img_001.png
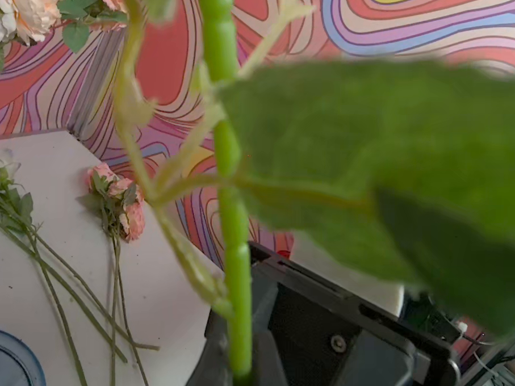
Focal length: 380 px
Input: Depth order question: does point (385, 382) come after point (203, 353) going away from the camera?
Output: yes
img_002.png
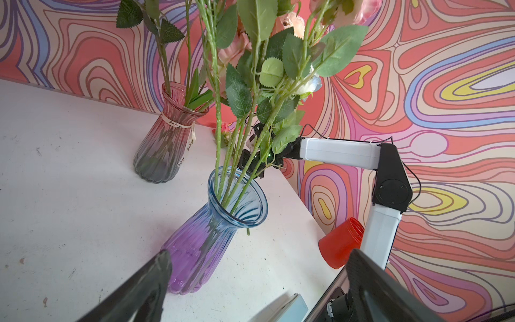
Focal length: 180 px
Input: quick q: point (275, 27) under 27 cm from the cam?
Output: yes
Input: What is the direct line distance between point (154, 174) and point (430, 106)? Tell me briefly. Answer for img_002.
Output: distance from point (154, 174) to point (430, 106) is roughly 88.4 cm
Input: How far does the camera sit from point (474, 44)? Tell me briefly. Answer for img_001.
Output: Along the camera's viewing axis, point (474, 44) is 66.7 cm out.
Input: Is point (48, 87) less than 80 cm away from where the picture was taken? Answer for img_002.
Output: yes
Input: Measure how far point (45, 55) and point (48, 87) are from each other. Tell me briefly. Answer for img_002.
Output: The actual distance between point (45, 55) and point (48, 87) is close to 7.8 cm.
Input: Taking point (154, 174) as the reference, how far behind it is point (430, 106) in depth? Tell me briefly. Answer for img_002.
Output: Subtracting the depth of point (154, 174) from that of point (430, 106) gives 19.6 cm.
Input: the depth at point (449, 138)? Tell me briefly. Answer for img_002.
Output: Point (449, 138) sits 58.6 cm from the camera.
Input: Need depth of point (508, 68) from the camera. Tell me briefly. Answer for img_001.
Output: The estimated depth of point (508, 68) from the camera is 66.2 cm.
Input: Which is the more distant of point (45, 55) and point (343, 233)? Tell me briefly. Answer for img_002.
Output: Measured from the camera, the farther of point (45, 55) and point (343, 233) is point (343, 233).
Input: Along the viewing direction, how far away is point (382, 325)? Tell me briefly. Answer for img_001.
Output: Measured from the camera, point (382, 325) is 16.5 cm away.
